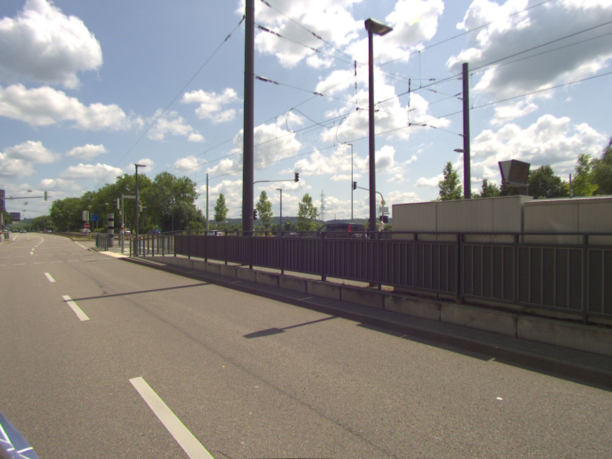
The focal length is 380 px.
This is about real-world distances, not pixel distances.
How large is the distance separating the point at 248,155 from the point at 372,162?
489 cm

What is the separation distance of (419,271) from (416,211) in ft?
2.89

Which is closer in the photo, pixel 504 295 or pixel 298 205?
pixel 504 295

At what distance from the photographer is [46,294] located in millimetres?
9034

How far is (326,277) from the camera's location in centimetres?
737

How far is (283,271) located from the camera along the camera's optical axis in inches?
331

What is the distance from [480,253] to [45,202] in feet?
182

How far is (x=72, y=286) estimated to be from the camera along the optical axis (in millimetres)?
10210

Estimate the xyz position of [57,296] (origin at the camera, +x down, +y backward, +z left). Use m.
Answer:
(1.49, -8.58, 5.69)

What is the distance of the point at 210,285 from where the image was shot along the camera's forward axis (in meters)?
9.85

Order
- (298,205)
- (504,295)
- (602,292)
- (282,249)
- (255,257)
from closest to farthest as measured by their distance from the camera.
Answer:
(602,292), (504,295), (282,249), (255,257), (298,205)

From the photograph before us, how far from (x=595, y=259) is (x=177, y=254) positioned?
12443 millimetres

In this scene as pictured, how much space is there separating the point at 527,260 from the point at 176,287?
311 inches

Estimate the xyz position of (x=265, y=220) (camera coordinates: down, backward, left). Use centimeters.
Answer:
(-146, -6562, 697)

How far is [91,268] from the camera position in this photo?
15336 mm

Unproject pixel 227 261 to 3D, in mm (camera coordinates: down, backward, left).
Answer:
(873, -10728, 2225)

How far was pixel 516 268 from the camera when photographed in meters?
4.72

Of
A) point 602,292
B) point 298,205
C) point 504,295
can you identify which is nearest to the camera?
point 602,292

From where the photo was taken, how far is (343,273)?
23.1 feet

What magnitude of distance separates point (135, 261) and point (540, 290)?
16.1 m

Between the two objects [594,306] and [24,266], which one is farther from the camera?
[24,266]

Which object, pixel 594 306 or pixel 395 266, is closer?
pixel 594 306

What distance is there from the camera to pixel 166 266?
13.9 m
